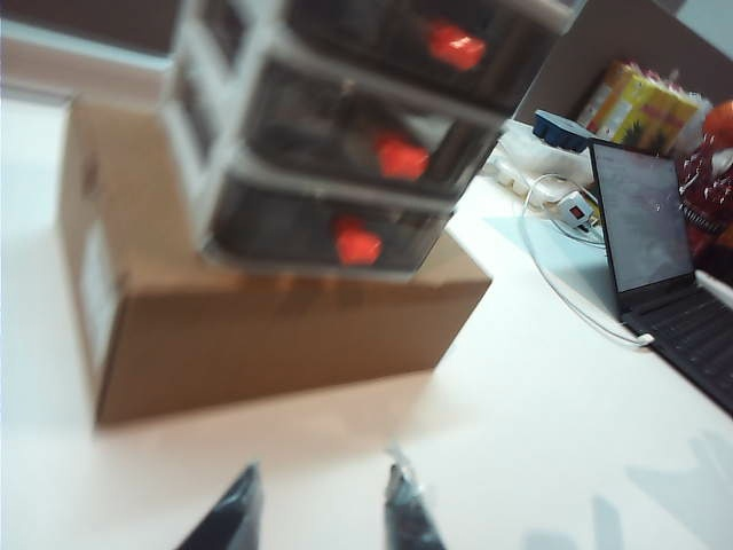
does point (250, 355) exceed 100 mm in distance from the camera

yep

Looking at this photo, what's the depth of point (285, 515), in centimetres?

roughly 26.4 cm

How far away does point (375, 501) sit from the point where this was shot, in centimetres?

roughly 29.1 cm

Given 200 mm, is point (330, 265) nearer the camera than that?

nope

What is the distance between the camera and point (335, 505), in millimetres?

roughly 279 mm

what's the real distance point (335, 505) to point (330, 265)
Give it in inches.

roughly 5.1 in

